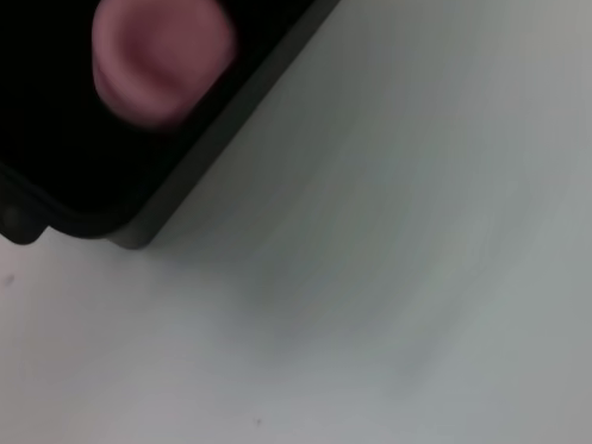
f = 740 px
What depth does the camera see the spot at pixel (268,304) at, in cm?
About 32.0 centimetres.
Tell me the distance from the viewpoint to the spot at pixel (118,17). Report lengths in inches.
About 11.1 inches.
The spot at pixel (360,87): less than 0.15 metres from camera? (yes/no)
No.
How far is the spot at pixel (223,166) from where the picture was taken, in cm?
About 32.1 centimetres.
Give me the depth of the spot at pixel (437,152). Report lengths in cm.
About 33.3 centimetres.
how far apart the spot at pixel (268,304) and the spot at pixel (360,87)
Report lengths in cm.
About 10.4 centimetres.
